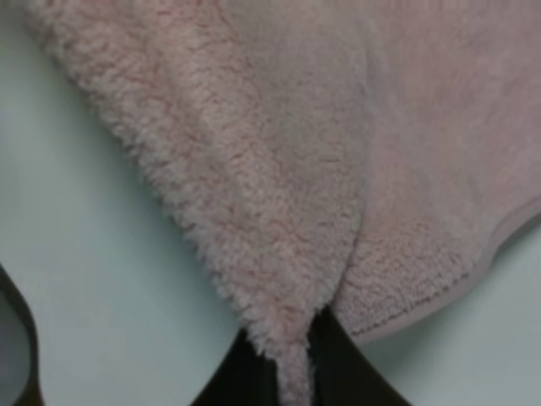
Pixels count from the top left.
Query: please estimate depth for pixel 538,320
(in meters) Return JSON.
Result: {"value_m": 0.281}
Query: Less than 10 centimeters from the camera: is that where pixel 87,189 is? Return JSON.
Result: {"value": false}
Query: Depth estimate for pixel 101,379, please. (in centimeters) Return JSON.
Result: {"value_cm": 27.4}
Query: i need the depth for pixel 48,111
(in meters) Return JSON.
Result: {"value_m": 0.264}
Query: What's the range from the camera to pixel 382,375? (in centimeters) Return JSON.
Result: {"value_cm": 27.8}
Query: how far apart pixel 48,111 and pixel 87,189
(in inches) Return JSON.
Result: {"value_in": 1.7}
